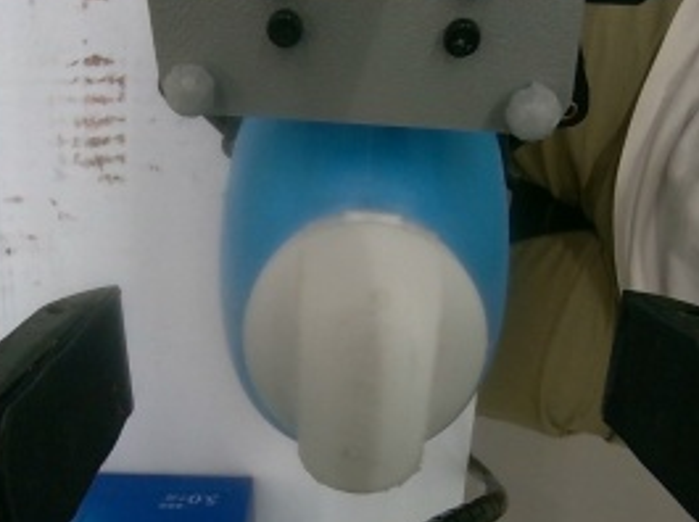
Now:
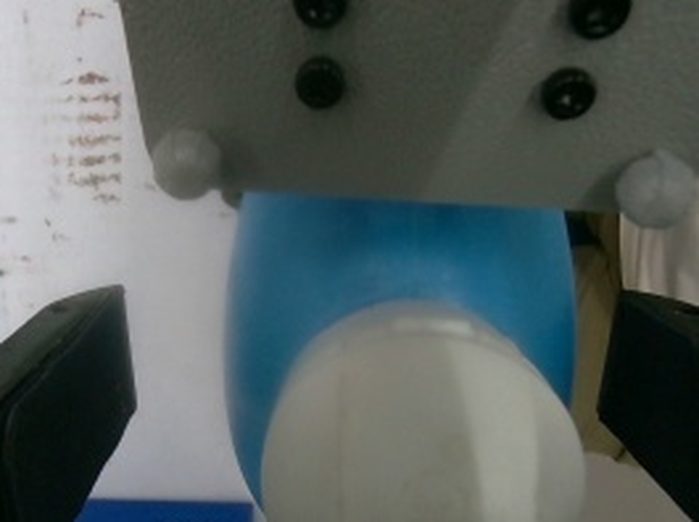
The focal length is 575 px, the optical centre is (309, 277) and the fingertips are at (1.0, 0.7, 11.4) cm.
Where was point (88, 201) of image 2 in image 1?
[93, 182]
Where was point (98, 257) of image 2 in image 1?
[104, 236]
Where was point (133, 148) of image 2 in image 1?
[137, 129]
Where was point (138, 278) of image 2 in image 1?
[142, 257]
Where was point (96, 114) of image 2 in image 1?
[101, 96]
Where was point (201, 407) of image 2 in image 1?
[203, 384]
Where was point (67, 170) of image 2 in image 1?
[72, 150]
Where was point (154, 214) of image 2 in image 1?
[157, 195]
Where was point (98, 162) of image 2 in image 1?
[103, 143]
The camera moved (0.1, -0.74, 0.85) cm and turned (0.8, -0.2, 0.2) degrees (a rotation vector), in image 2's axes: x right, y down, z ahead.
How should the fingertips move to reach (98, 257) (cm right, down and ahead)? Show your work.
Match in image 1: (104, 236)
Lens distortion: small
With the camera's turn undone = (104, 236) rotated by (-0.8, 0.2, -0.2) degrees = (106, 245)
Shift in y = 245 - 257 = -12 px
Pixels from centre = 245 - 277 = -32 px
Depth = (focal length * move down - pixels from centre * move ahead) / shift = (575 * (-0.74) - (-32) * 0.85) / (-12) = (-425.5 - (-27.2)) / (-12) = -398.3 / (-12) = 33.2 cm
Right of the camera = (x - centre x) * depth / focal length = (98 - 309) * 33.2 / 575 = -12.2 cm
Down from the camera = (y - centre y) * depth / focal length = (257 - 277) * 33.2 / 575 = -1.2 cm
From the fingertips = (right, down, depth) - fingertips = (-12.2, -1.2, 33.2) - (1.0, 0.7, 11.4) = (-13.2, -1.9, 21.8) cm
Would the fingertips close on that exact spot? no
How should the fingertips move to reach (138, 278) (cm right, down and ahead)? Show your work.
Match in image 1: (142, 257)
Lens distortion: small
With the camera's turn undone = (142, 257) rotated by (-0.8, 0.2, -0.2) degrees = (144, 266)
Shift in y = 266 - 278 = -12 px
Pixels from centre = 266 - 277 = -11 px
Depth = (focal length * move down - pixels from centre * move ahead) / shift = (575 * (-0.74) - (-11) * 0.85) / (-12) = (-425.5 - (-9.35)) / (-12) = -416.15 / (-12) = 34.7 cm
Right of the camera = (x - centre x) * depth / focal length = (138 - 309) * 34.7 / 575 = -10.3 cm
Down from the camera = (y - centre y) * depth / focal length = (278 - 277) * 34.7 / 575 = 0.1 cm
From the fingertips = (right, down, depth) - fingertips = (-10.3, 0.1, 34.7) - (1.0, 0.7, 11.4) = (-11.3, -0.6, 23.3) cm
Would the fingertips close on that exact spot? no
